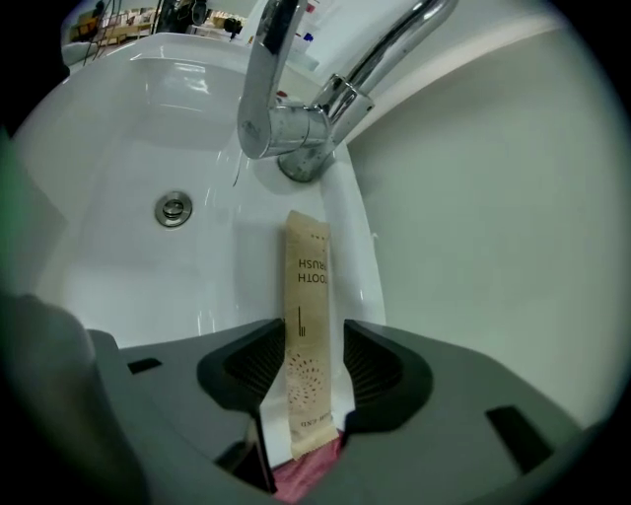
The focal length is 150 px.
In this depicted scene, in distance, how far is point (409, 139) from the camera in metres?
0.241

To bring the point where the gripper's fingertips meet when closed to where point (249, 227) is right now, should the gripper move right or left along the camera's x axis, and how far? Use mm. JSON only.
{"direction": "left", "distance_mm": 48}

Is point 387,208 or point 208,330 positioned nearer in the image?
point 208,330

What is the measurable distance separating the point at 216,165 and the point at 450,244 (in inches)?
17.25

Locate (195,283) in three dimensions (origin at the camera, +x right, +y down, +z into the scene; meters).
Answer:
(-0.168, 0.048, 0.173)

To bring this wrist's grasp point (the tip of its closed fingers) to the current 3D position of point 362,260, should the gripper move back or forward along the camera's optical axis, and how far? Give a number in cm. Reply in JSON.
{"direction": "forward", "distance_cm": 2.7}

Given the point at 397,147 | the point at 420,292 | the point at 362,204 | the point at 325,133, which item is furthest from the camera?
the point at 397,147

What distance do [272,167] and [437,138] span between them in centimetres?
30.9

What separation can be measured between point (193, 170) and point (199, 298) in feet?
0.755

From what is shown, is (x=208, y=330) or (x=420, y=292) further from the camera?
(x=420, y=292)

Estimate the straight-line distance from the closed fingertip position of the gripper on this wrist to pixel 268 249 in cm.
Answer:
6.3

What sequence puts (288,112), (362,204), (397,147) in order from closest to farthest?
(288,112) → (362,204) → (397,147)

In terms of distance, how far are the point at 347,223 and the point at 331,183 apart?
53mm

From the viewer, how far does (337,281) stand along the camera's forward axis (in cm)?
13.0

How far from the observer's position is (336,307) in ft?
0.408

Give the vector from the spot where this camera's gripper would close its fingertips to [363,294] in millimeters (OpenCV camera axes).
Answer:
(50, -13, 19)

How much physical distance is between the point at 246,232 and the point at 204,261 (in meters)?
0.129

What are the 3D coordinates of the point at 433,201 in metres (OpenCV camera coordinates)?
(0.208, -0.084, 0.215)

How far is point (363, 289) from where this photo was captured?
0.127 m

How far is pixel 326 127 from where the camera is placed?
0.338 feet

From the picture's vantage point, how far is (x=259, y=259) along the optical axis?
112mm

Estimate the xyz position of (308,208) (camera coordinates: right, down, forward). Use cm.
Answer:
(-0.7, -4.2, 14.8)

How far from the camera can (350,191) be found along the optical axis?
152 millimetres

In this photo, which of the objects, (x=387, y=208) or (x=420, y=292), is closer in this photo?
(x=420, y=292)

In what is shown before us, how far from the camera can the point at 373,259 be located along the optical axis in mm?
139

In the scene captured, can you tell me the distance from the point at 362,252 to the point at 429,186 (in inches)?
8.52

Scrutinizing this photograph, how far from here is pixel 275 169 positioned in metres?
0.147
